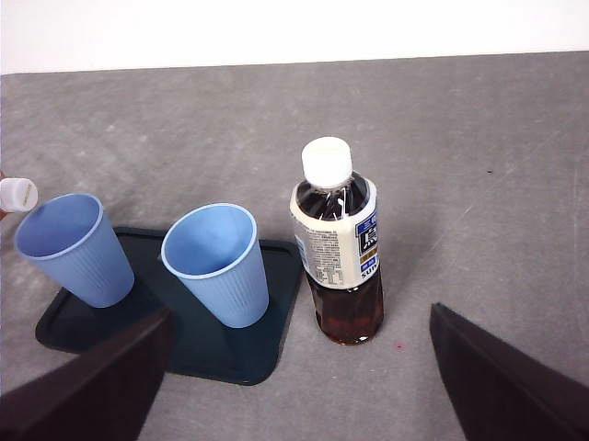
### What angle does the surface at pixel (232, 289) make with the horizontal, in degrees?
86

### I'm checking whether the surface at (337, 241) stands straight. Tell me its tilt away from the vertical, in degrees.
3

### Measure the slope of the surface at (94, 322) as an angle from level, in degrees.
1

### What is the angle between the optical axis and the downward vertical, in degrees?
42

